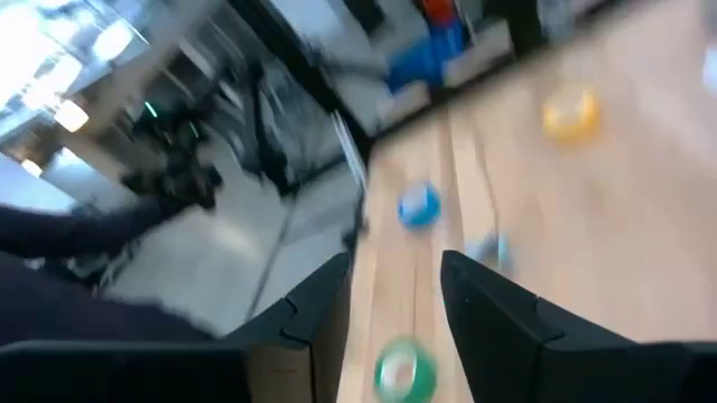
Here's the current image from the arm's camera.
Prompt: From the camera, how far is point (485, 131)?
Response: 58.4cm or so.

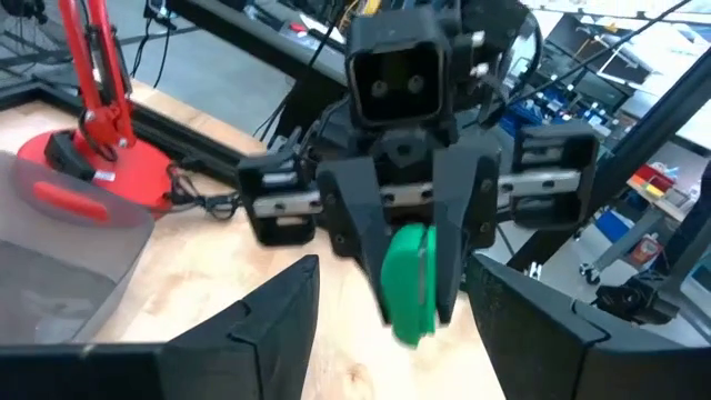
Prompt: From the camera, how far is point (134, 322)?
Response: 29.8cm or so.

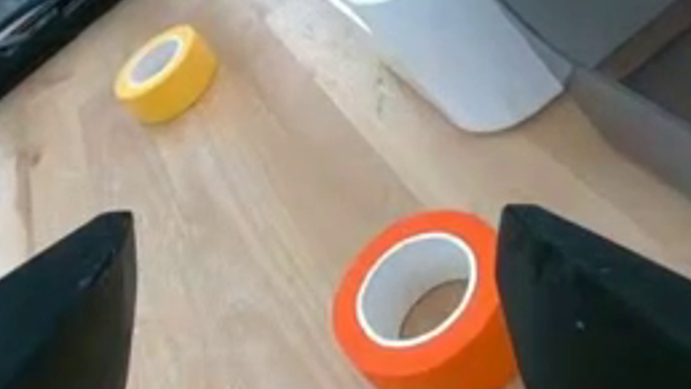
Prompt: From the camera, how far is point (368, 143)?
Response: 39.4cm or so.

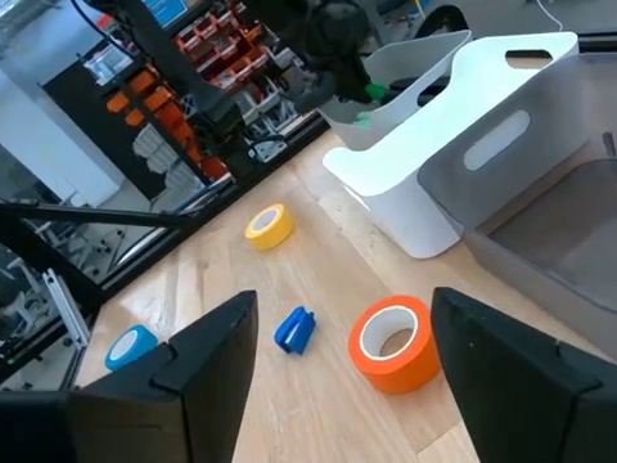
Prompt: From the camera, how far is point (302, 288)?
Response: 41.9cm or so.

